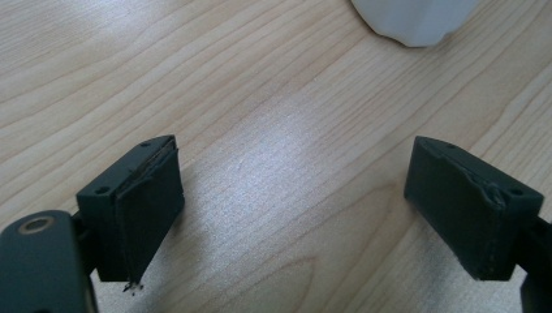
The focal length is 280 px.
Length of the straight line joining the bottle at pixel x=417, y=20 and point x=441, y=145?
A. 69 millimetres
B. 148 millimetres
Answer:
A
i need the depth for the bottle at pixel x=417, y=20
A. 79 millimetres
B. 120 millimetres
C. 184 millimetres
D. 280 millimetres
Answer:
B
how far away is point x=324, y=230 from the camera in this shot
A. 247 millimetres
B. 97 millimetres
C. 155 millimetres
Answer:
B
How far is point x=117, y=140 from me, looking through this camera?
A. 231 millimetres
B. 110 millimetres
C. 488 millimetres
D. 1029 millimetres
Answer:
B
